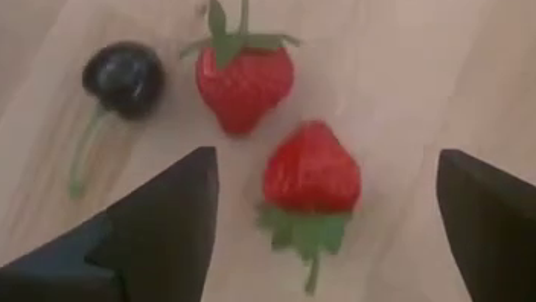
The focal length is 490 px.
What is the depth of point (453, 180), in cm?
9.3
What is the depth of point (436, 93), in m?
0.182
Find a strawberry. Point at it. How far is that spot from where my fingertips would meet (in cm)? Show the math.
Where the fingertips would meet: at (321, 184), depth ≈ 10.9 cm
Strawberry: at (244, 66), depth ≈ 14.8 cm
Ahead = object depth - fingertip depth = 14.8 - 10.9 = 3.9 cm
Right of the fingertips ≈ -1.9 cm
Down from the fingertips ≈ -2.9 cm
Distance = √(ahead² + right² + down²) = √(3.9² + (-1.9)² + (-2.9)²) = 5.2 cm
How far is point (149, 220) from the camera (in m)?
0.070
